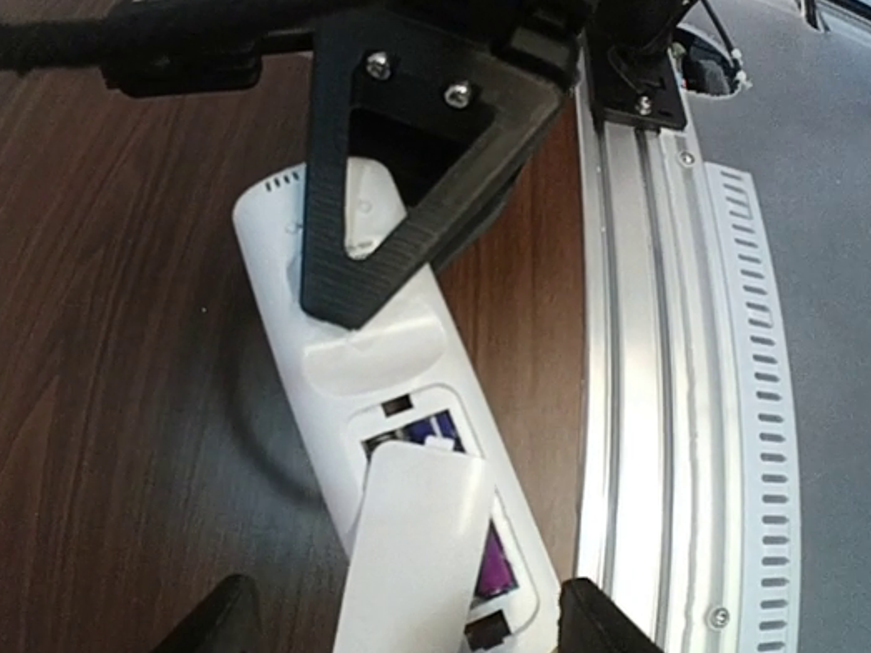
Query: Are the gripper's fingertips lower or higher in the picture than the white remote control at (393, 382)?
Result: In the picture, the gripper's fingertips appear lower than the white remote control at (393, 382).
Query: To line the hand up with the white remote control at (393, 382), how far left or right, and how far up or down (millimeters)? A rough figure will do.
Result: 3 mm left and 22 mm up, then it's aligned.
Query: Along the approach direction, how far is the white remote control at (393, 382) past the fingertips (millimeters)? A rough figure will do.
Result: 44 mm or so.
